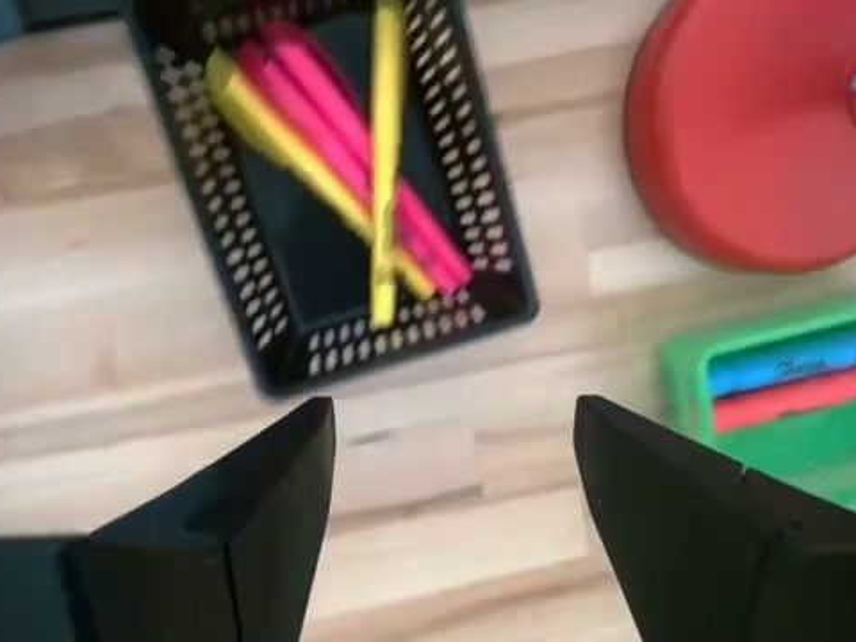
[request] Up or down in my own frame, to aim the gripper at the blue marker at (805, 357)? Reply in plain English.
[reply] For pointing at the blue marker at (805, 357), the required vertical shift in the gripper's own frame is down.
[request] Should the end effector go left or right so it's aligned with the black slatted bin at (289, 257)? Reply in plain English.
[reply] Left!
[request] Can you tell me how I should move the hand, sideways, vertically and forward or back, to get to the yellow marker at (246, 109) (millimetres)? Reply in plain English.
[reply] The fingertips need to go 76 millimetres to the left, 58 millimetres up and 154 millimetres forward.
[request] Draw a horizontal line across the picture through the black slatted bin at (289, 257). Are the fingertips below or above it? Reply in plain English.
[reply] The fingertips appear below the black slatted bin at (289, 257) in the picture.
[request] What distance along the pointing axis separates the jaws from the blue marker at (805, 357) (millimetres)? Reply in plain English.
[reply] The blue marker at (805, 357): 162 millimetres.
